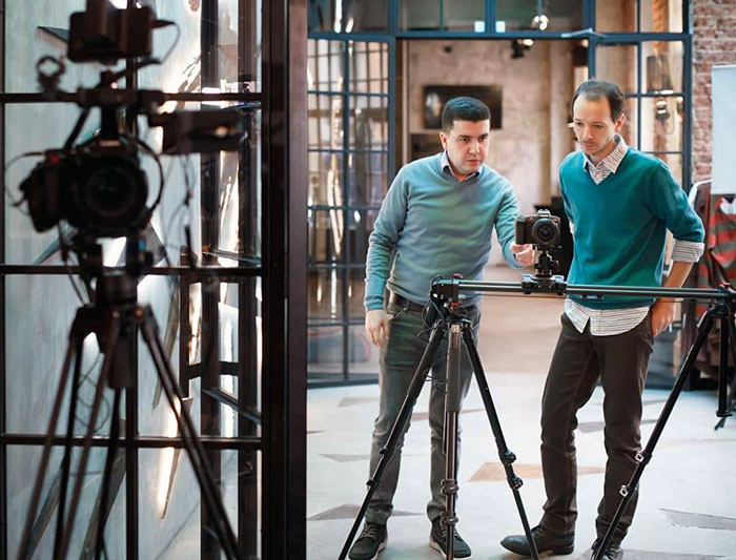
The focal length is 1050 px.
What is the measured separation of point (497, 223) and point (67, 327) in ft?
4.79

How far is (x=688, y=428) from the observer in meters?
5.43

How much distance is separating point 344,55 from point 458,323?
3.88m

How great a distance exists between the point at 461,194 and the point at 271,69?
3.20 feet

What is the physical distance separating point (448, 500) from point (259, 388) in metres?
0.59

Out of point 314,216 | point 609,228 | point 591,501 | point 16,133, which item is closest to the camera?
point 16,133

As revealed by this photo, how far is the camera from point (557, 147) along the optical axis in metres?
14.6

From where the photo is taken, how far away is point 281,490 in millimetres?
2736

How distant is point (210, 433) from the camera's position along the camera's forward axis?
106 inches

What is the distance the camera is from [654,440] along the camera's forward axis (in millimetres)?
2932

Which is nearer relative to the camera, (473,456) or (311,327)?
(473,456)

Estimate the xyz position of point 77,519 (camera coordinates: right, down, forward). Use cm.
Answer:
(-73, 60, 264)

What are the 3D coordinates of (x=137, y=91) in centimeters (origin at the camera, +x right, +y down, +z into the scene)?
(-41, -34, 187)

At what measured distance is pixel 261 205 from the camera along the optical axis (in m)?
2.68

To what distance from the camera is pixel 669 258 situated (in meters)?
6.56

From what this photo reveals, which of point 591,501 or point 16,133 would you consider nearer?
point 16,133

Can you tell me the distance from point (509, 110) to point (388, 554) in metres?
12.1

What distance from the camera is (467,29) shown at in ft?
21.6

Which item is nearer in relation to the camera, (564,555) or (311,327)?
(564,555)

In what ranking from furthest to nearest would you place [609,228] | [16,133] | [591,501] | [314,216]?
[314,216], [591,501], [609,228], [16,133]

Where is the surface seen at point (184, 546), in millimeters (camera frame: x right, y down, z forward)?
(-478, 696, 2742)

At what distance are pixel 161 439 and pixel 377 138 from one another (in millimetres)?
4170

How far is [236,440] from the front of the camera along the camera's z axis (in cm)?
269
